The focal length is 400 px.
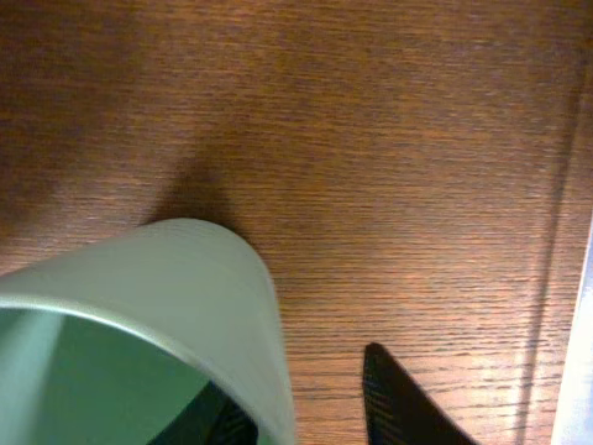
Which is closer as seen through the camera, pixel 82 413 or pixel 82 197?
pixel 82 413

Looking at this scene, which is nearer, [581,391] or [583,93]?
[583,93]

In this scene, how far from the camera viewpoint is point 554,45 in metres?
0.122

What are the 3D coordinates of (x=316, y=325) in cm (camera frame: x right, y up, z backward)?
(0.8, -3.8, -14.7)

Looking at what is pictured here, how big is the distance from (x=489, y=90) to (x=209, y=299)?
0.109 m

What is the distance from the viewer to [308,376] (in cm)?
15.2

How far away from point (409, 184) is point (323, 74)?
0.046 m

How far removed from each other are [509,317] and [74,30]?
0.576 feet

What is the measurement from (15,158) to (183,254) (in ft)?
0.269

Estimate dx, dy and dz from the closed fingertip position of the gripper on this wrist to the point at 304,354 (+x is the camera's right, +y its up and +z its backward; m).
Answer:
(-0.001, -0.015, -0.055)

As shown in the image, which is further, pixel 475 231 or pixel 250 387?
pixel 475 231

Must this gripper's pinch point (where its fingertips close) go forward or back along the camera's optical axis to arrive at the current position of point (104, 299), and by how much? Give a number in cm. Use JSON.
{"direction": "back", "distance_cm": 3.7}

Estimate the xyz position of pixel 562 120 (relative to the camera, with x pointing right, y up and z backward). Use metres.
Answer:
(0.088, 0.034, -0.127)

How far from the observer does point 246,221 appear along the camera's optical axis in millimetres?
138

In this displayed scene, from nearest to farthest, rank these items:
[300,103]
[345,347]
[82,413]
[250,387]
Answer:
1. [250,387]
2. [82,413]
3. [300,103]
4. [345,347]

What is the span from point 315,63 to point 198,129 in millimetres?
43

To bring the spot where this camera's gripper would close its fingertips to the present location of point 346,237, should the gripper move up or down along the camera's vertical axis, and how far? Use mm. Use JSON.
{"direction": "up", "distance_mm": 29}

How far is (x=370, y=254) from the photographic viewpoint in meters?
0.140

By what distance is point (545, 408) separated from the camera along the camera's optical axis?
0.153 metres

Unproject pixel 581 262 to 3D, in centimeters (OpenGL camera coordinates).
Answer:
(10.2, -1.4, -13.8)

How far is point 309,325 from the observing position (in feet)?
0.483

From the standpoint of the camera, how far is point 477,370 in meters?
0.150

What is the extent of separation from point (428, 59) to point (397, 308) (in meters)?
0.085

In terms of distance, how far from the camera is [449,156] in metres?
0.131

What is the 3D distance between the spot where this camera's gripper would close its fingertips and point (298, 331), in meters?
0.053

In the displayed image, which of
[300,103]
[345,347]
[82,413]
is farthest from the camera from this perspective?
[345,347]

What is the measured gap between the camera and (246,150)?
5.22 inches
